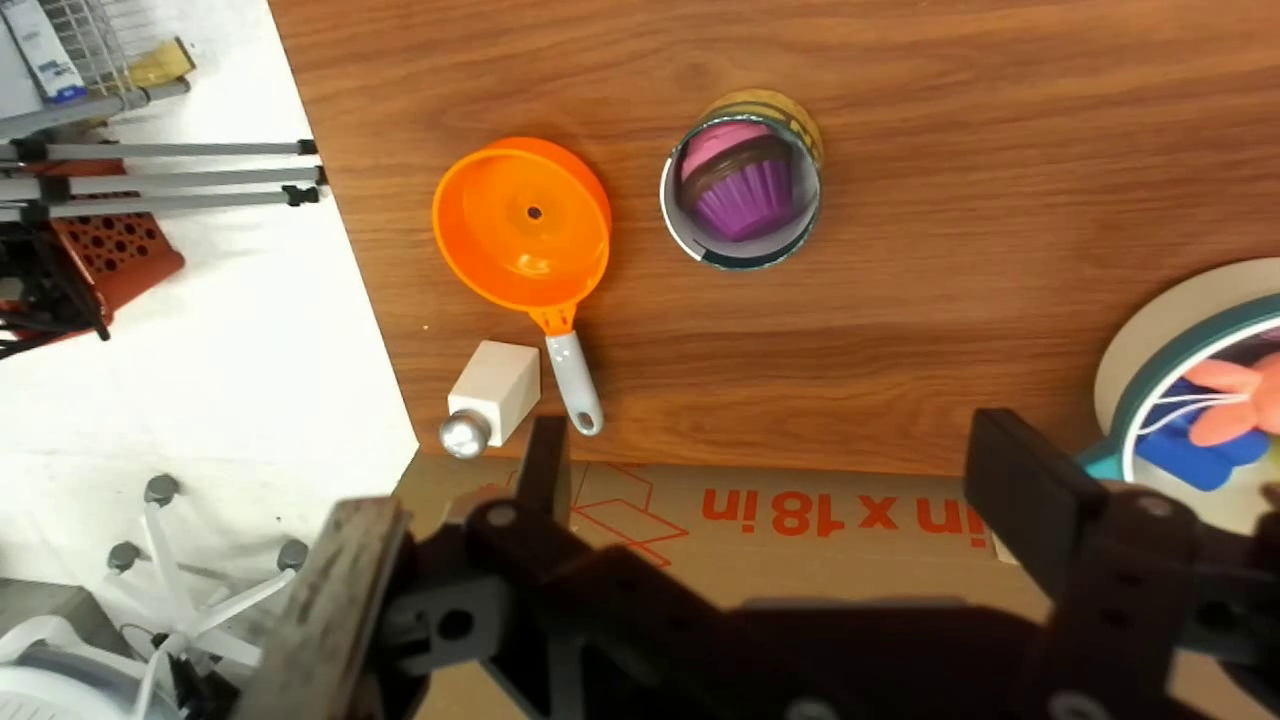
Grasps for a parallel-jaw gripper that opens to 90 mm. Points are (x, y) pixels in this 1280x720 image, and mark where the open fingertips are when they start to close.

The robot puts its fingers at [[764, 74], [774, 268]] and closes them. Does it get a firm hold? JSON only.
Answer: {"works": true}

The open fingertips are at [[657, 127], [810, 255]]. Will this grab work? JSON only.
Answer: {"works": true}

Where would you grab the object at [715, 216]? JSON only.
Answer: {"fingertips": [[659, 135], [838, 217]]}

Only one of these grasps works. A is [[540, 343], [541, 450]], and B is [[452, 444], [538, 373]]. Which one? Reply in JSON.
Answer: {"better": "B", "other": "misses"}

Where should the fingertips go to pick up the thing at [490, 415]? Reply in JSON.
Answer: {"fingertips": [[438, 374], [526, 442]]}

